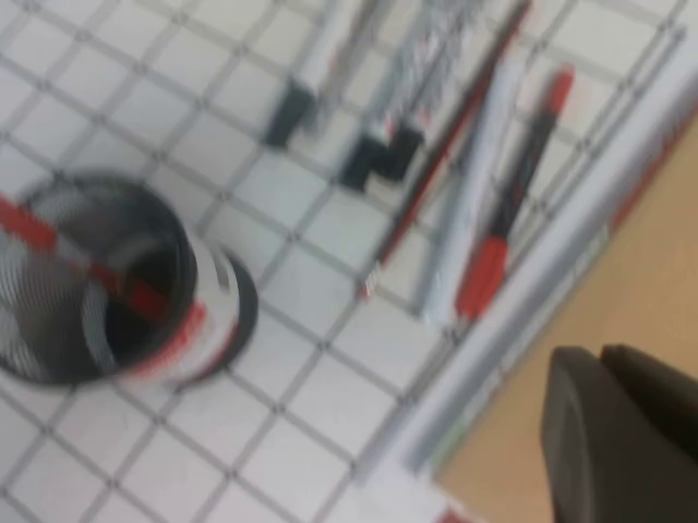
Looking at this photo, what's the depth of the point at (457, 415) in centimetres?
About 30.6 centimetres.

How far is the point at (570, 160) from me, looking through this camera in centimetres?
About 32.6 centimetres.

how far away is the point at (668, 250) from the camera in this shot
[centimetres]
About 29.2 centimetres.

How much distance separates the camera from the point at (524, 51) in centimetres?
About 34.6 centimetres.

